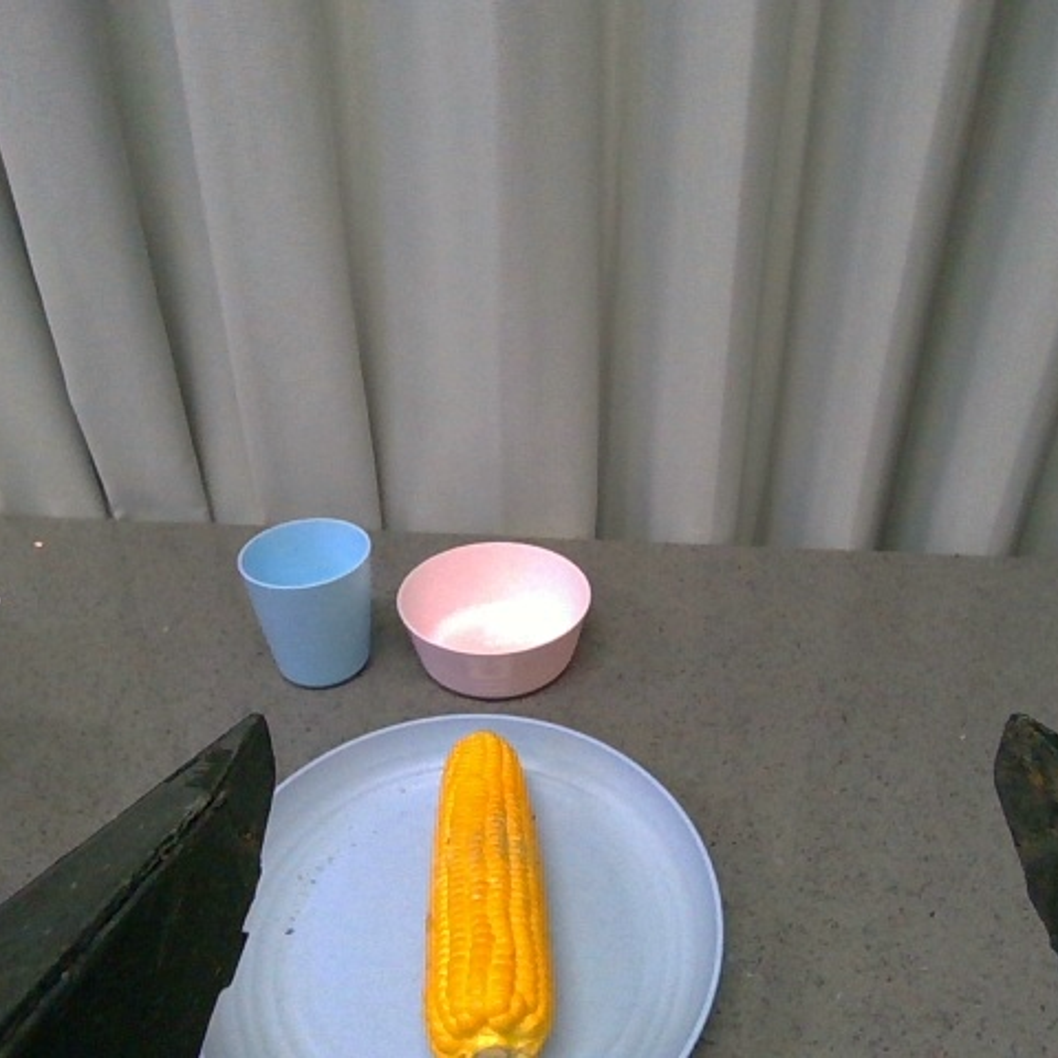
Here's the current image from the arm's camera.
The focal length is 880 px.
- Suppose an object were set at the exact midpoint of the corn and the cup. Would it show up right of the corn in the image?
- No.
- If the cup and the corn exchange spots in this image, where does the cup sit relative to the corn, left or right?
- Right.
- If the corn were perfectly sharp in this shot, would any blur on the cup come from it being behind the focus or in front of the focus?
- Behind the focus.
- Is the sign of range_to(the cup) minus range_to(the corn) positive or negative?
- Positive.
